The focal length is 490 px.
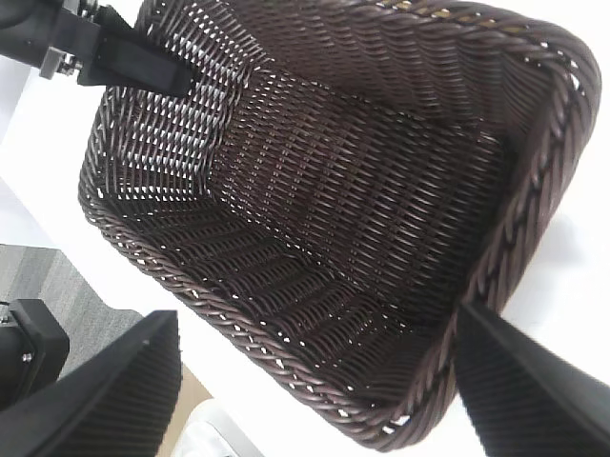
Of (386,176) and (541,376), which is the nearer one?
(541,376)

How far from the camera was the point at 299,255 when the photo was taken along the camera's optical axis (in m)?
0.343

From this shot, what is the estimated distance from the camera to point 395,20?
0.215 metres

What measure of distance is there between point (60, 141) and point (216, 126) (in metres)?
0.277

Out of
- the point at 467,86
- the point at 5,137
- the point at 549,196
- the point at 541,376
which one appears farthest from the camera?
the point at 5,137

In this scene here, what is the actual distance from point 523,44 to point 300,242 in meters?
0.205

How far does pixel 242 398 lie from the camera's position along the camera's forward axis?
373mm

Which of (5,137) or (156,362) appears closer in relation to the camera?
(156,362)

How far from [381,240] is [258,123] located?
0.463 ft

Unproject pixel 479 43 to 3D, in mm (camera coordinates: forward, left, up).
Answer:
(192, -67, 68)

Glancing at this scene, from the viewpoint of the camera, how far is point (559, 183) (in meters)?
0.165

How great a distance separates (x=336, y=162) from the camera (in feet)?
1.121

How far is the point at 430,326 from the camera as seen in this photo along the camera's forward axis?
28.9cm

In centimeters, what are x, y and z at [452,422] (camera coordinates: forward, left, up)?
(28.2, -8.3, -11.8)

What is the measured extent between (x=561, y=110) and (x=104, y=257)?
446 millimetres

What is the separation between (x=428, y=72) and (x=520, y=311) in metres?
0.139

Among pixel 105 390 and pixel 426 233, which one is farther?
pixel 426 233

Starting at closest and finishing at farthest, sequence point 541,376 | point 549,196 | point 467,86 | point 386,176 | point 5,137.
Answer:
point 541,376, point 549,196, point 467,86, point 386,176, point 5,137

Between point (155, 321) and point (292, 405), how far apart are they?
271mm

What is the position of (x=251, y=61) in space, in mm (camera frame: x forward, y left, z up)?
(377, 43, 120)

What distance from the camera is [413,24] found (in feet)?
0.689

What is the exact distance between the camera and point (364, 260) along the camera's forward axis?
0.319 meters

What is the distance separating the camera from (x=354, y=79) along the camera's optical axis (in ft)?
1.008
